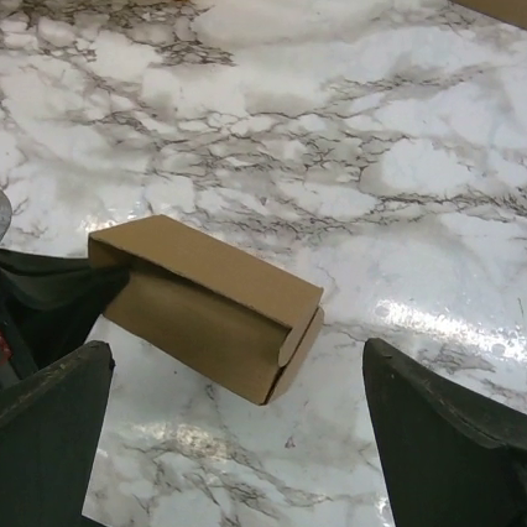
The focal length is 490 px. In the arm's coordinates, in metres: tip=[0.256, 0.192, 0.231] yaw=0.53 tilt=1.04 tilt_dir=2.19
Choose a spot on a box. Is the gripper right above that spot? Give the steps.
Box: pixel (241, 321)
Spot straight below the gripper: (275, 357)
Error right in the image ~ -0.018 m
Error up in the image ~ 0.020 m
Image right, in the arm's axes = (cos(yaw), sin(yaw)) = (cos(0.53), sin(0.53)) = (0.863, 0.506)
Image up, in the arm's axes = (-sin(yaw), cos(yaw)) = (-0.506, 0.863)
Move = error right * image right + error up * image up = -0.018 * (0.863, 0.506) + 0.020 * (-0.506, 0.863) = (-0.026, 0.008) m
New position = tip + move = (0.256, 0.192) + (-0.026, 0.008) = (0.230, 0.200) m
Distance to move = sqrt((-0.026)**2 + 0.008**2) = 0.027 m
Lined up (within 0.02 m)? 0.027 >= 0.02, so no
